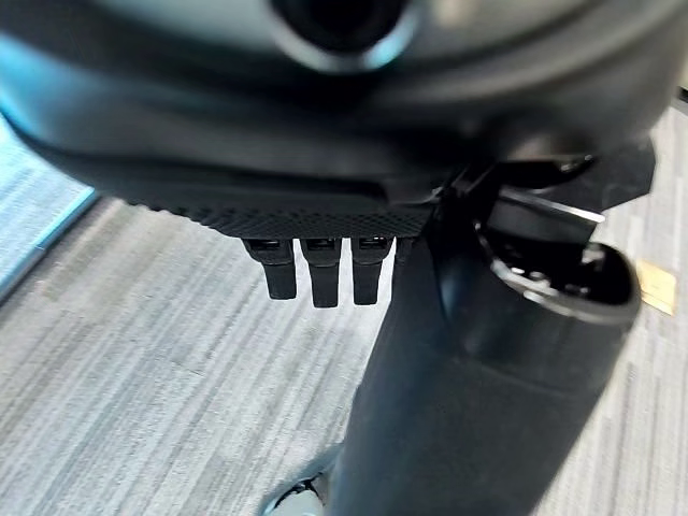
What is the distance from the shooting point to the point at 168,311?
627 mm

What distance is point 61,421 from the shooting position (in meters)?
0.543

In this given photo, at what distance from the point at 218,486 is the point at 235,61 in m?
0.669

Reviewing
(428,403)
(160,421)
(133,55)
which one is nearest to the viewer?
(133,55)

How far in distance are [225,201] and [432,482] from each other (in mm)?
80

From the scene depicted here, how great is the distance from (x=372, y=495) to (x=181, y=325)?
2.098ft

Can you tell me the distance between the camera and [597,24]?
3.9 centimetres

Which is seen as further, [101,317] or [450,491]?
[101,317]

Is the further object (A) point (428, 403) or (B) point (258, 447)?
(B) point (258, 447)

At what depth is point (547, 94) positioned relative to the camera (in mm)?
44

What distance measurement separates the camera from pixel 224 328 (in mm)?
640

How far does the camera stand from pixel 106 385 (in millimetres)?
570

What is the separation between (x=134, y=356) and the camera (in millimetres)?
591

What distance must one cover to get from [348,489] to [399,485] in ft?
0.093

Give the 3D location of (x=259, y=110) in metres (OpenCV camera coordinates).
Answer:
(-0.015, -0.023, 0.048)

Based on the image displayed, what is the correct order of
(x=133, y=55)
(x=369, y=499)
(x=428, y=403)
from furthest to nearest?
(x=369, y=499), (x=428, y=403), (x=133, y=55)

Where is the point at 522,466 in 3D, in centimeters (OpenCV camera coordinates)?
(3.5, 4.2, 7.0)

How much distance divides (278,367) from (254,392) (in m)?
0.062

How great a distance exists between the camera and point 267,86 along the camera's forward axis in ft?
0.150

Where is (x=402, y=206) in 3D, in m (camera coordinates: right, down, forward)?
(0.009, -0.014, 0.071)

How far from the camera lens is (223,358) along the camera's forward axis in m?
0.621

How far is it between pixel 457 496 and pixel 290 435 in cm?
58.4
